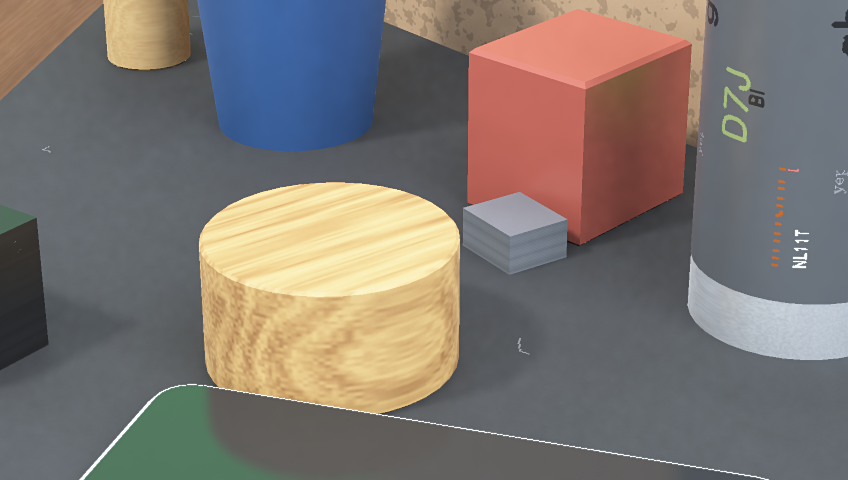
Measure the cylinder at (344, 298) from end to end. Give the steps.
Physical size ≈ 5.9 cm
Endpoints: (202, 298), (458, 298)
Size in the image = 458 − 202 = 256 px
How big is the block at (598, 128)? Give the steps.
Physical size ≈ 6.1 cm
Endpoints: (468, 120), (685, 134)
Size in the image = √((685 − 468)² + (134 − 120)²) = 217 px
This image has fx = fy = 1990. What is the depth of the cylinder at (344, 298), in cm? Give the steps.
Depth = focal length × physical size ÷ size in the image = 1990 × 5.9 ÷ 256 = 45.9 cm
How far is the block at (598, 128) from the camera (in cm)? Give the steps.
Depth = focal length × physical size ÷ size in the image = 1990 × 6.1 ÷ 217 = 55.9 cm
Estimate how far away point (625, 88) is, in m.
0.53
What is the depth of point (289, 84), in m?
0.58
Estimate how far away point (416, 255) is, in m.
0.45
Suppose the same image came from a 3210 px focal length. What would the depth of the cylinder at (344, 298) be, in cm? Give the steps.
Depth = focal length × physical size ÷ size in the image = 3210 × 5.9 ÷ 256 = 74.0 cm
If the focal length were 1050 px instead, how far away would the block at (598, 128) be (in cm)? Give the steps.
Depth = focal length × physical size ÷ size in the image = 1050 × 6.1 ÷ 217 = 29.5 cm
